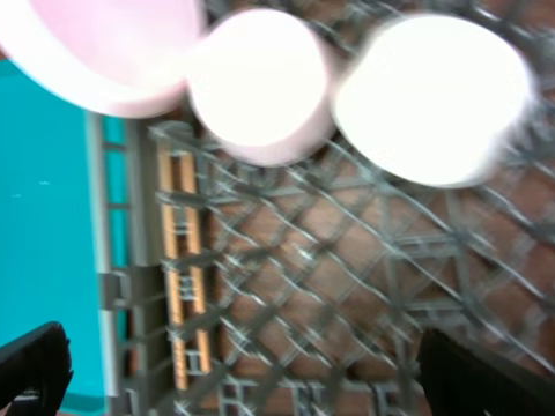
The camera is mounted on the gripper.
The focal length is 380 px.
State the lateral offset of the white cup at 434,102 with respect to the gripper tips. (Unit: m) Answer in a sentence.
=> The left/right displacement of the white cup at 434,102 relative to the tool tip is 0.107 m to the right.
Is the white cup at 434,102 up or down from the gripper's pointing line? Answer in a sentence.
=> In the end effector's frame, the vertical direction toward the white cup at 434,102 is up.
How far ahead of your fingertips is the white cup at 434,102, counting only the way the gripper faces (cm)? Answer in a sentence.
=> The forward distance from the fingertips along the gripper's axis to the white cup at 434,102 is 14.7 cm.
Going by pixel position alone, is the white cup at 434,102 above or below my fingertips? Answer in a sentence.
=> The white cup at 434,102 appears above the fingertips in the photo.
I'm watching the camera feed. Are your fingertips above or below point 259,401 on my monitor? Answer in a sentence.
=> The fingertips appear above point 259,401 in the camera image.
